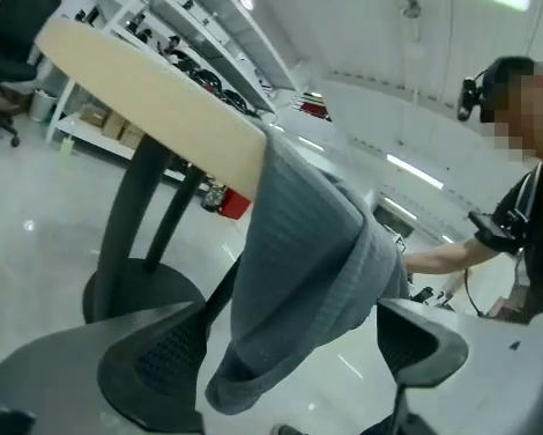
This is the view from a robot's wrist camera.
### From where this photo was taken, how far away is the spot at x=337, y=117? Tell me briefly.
It's about 3.30 meters away.

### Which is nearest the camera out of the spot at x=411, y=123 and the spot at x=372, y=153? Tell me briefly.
It looks like the spot at x=411, y=123 is nearer.

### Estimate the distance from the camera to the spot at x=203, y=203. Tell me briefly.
About 1.95 meters.

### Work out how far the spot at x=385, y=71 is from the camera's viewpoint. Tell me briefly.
It's 1.62 meters away.

